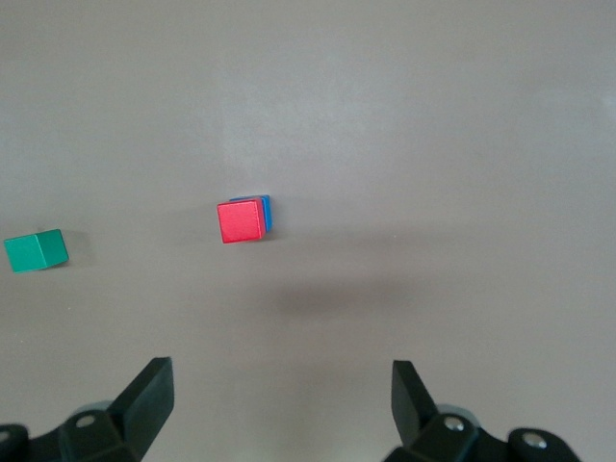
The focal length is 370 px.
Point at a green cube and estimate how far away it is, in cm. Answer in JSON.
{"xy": [39, 250], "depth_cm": 52.0}
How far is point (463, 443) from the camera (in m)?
0.097
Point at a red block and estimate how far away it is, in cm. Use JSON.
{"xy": [241, 217], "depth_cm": 45.3}
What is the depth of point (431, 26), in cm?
50.5
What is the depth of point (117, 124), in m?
0.533
